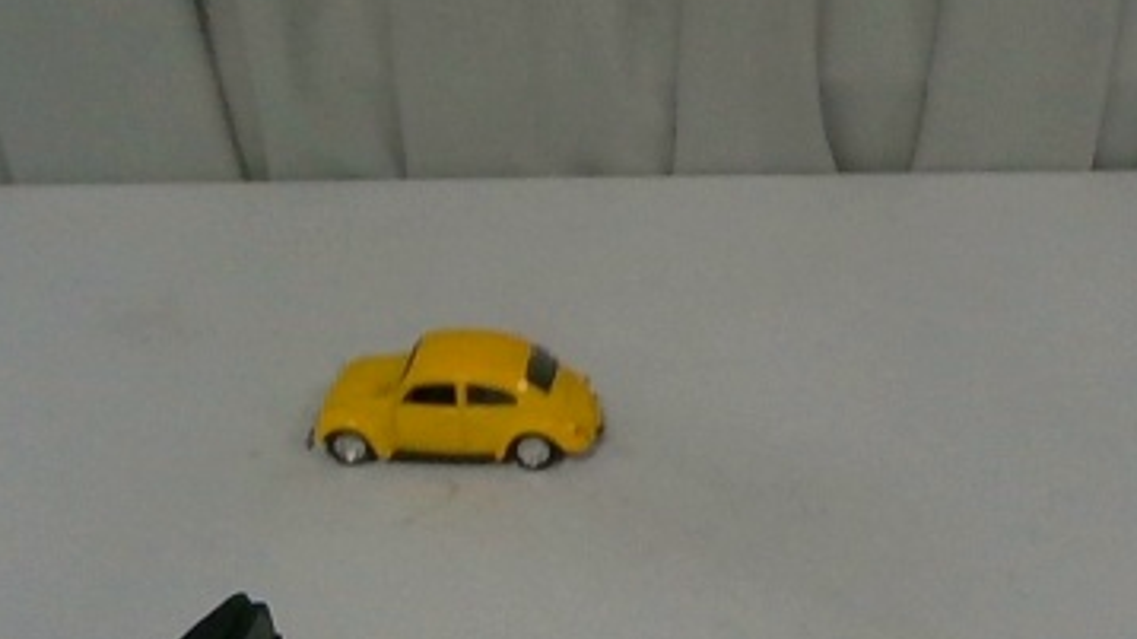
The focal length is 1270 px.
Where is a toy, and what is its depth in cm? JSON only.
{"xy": [462, 405], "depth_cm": 47.9}
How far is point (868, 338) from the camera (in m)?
0.62
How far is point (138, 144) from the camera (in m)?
0.66
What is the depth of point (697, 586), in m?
0.47
